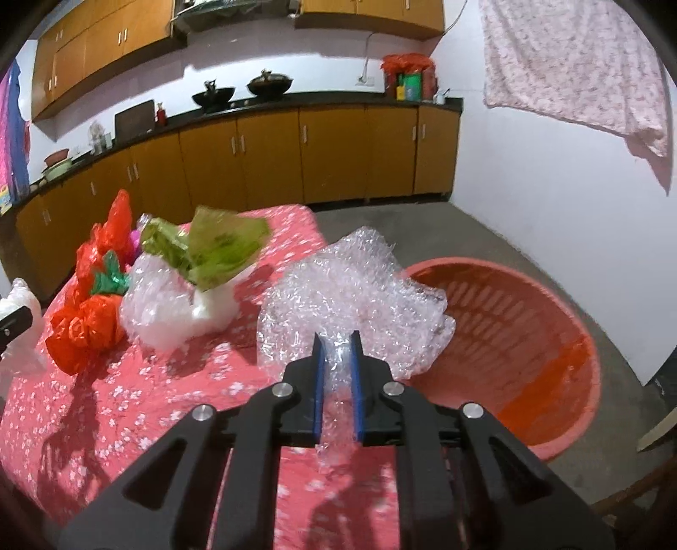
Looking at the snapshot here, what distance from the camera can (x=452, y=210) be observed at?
1773mm

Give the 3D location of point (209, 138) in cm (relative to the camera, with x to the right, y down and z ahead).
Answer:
(-76.2, -82.3, 126.6)

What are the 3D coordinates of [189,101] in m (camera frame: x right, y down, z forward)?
(-1.153, -1.368, 1.451)

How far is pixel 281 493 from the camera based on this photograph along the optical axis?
0.12m

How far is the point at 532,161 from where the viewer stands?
1.02 meters

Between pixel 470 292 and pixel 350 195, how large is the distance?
4.893ft

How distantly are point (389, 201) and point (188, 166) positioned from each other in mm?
1429

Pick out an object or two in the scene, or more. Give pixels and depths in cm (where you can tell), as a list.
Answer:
- wooden kitchen cabinets (270, 161): 145.2 cm
- worktop (147, 406): 15.8 cm
- crumpled orange plastic bags (84, 325)

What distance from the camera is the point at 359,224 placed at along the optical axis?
1.57 m

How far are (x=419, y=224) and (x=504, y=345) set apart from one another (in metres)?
1.32

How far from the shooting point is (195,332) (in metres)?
0.20

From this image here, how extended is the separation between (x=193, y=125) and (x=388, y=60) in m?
1.56

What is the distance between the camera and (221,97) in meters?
1.28

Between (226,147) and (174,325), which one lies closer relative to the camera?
(174,325)

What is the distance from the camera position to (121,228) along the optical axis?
0.837 ft

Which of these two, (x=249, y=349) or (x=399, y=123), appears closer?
(x=249, y=349)

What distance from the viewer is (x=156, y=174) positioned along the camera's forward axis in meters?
1.27

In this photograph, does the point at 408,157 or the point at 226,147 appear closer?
the point at 226,147
